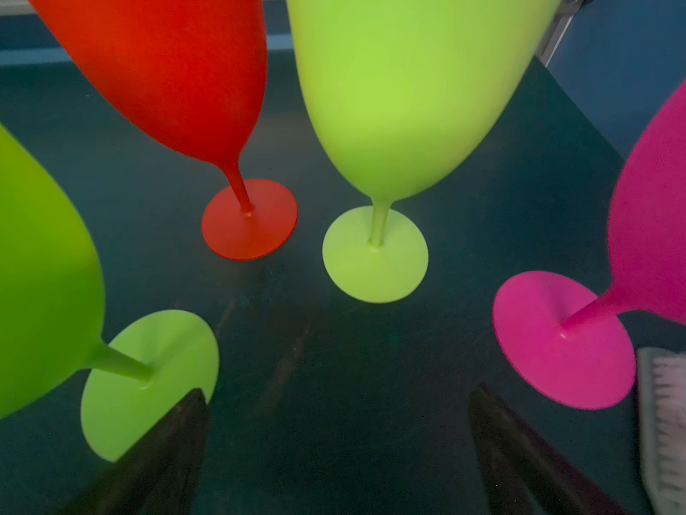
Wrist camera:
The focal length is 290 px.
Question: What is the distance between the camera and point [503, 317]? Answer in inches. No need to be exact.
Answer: About 7in

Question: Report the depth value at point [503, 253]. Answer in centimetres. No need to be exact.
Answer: About 21cm

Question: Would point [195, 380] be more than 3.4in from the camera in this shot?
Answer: Yes

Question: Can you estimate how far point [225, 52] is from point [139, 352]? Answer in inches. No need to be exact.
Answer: About 6in

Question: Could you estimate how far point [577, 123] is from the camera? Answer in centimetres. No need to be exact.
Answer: About 29cm

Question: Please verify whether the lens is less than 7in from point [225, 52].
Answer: Yes

